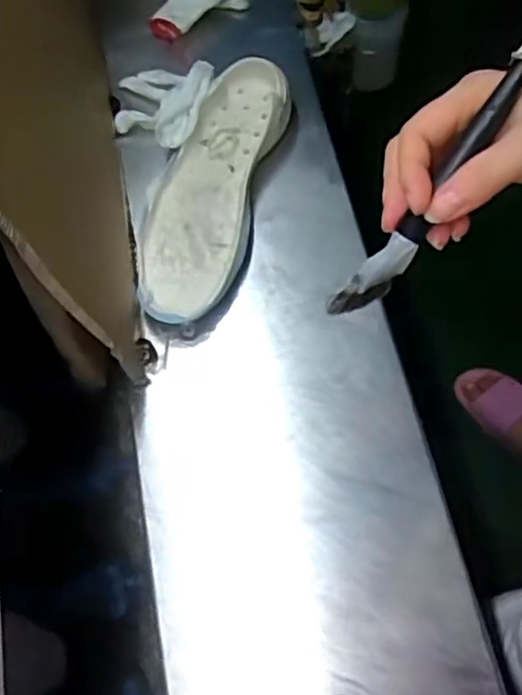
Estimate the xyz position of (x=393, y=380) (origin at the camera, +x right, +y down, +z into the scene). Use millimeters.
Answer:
(113, 27, 625)

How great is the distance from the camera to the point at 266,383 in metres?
0.625

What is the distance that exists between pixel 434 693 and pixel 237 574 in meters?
0.160

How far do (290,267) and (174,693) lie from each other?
35.8 cm

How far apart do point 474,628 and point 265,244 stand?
1.178 ft

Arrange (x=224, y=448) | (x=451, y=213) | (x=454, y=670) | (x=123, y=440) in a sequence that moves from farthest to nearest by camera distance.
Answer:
(x=123, y=440), (x=224, y=448), (x=454, y=670), (x=451, y=213)

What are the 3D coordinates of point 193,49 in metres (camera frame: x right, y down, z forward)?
(-0.074, -0.328, 0.748)

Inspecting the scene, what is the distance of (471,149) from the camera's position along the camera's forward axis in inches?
13.45

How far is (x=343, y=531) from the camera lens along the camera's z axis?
582 millimetres

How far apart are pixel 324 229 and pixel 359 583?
31.7cm

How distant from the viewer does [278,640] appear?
0.569 meters

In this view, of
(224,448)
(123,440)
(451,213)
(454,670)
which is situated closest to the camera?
(451,213)

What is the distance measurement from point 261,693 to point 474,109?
437mm

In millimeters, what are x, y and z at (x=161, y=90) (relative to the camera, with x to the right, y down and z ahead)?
(-106, -275, 731)

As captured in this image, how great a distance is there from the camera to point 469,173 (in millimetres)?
340

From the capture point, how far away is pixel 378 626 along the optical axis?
1.814 feet

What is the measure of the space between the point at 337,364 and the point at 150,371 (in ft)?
0.540

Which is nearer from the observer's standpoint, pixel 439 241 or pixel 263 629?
pixel 439 241

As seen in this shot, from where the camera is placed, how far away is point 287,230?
2.256 ft

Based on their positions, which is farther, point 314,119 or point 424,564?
point 314,119

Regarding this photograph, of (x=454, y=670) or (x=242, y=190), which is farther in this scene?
(x=242, y=190)

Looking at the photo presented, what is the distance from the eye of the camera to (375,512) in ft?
1.926

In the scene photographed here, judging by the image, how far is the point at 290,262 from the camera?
669mm
